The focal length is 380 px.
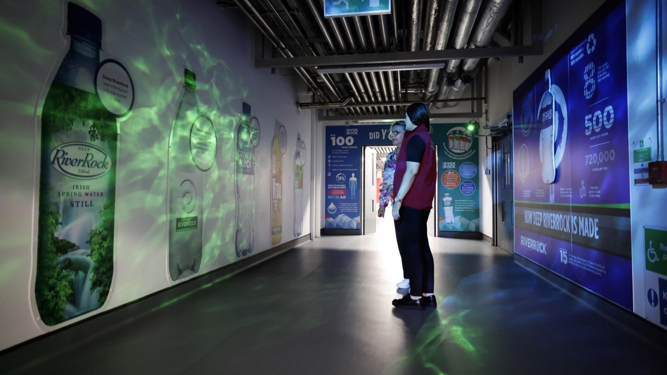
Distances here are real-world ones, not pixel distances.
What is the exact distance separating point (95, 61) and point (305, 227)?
5.44 meters

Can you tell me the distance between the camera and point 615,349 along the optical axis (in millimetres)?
2000

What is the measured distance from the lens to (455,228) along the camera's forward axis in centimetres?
827

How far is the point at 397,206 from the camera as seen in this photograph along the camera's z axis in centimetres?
274

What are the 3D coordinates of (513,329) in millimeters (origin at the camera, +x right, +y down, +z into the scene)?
(1096, 865, 2295)

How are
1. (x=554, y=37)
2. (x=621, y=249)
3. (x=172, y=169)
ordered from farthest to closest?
(x=554, y=37) → (x=172, y=169) → (x=621, y=249)

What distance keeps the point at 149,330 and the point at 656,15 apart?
3.44 metres

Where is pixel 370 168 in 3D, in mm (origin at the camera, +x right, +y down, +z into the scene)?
(939, -467, 9469)

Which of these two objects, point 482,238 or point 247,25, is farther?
point 482,238

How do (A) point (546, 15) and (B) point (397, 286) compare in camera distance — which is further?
(A) point (546, 15)

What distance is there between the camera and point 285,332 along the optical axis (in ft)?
7.22

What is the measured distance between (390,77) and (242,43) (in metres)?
2.21

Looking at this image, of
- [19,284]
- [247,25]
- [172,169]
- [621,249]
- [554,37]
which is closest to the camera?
[19,284]

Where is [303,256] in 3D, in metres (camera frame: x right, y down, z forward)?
(-0.43, 0.99, 5.44)

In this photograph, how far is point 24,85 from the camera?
1.81 m

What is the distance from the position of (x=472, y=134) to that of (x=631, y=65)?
596cm

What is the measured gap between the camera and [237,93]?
4281mm

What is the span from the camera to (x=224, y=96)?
156 inches

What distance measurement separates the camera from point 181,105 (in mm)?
3150

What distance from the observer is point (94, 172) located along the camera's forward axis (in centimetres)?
222

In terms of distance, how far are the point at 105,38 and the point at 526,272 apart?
448 cm

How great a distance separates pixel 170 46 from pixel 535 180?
3.88 meters

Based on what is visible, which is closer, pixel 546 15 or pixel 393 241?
pixel 546 15
